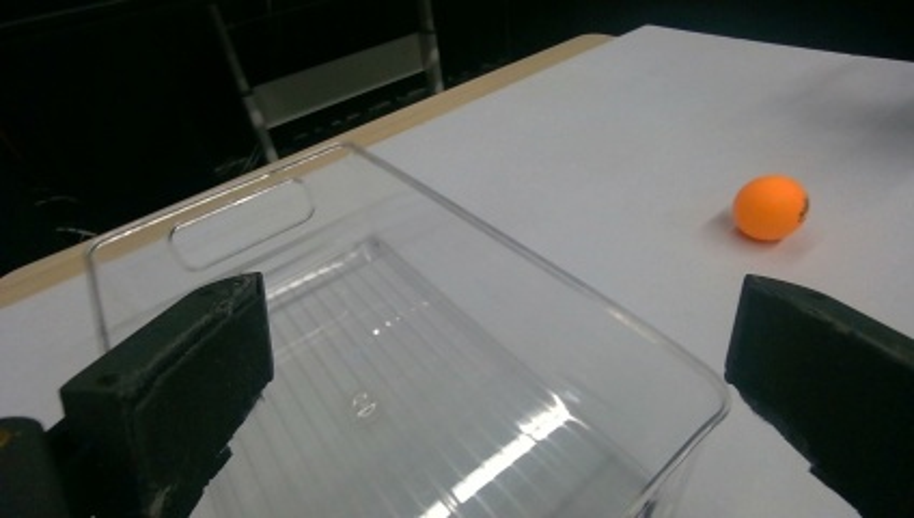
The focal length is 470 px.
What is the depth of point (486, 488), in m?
0.203
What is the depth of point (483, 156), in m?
0.428
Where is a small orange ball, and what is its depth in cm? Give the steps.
Position in the image: (772, 199)
Opposite edges: (771, 175), (771, 240)
Size in the image = 240 − 175 = 65 px
Actual size ≈ 4.0 cm
Distance from the camera = focal length × actual size / size in the image = 470 × 4.0 / 65 = 28.9 cm
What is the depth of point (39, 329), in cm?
32.0
